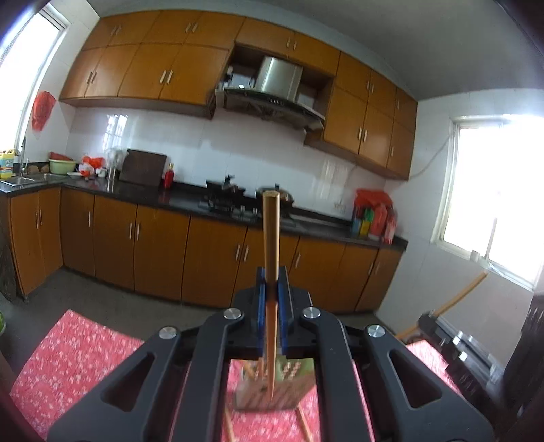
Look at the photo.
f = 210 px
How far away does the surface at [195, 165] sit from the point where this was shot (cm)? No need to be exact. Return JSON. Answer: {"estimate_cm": 172}
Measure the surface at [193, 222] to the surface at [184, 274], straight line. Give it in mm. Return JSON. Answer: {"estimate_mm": 381}
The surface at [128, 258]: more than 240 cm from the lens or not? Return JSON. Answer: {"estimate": false}
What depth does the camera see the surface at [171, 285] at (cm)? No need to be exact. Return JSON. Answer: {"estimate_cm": 134}
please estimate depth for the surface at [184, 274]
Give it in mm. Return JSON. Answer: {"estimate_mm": 1340}
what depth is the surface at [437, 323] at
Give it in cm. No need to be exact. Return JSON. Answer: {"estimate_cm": 13}
